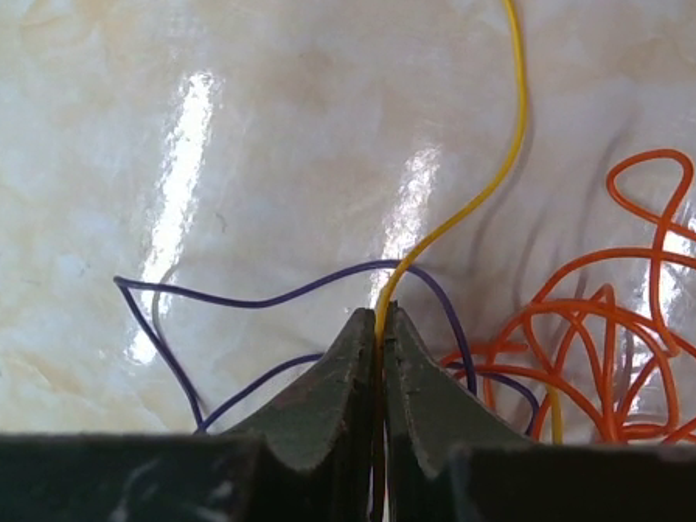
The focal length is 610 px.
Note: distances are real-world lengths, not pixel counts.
distance the spot at pixel (636, 33) to the spot at pixel (693, 182) ... 0.038 metres
the spot at pixel (107, 313)-the spot at pixel (636, 33) closer to camera ... the spot at pixel (636, 33)
shallower of the spot at pixel (693, 182) and the spot at pixel (44, 207) ... the spot at pixel (693, 182)
the spot at pixel (581, 185) distance to camera ... 0.143 metres
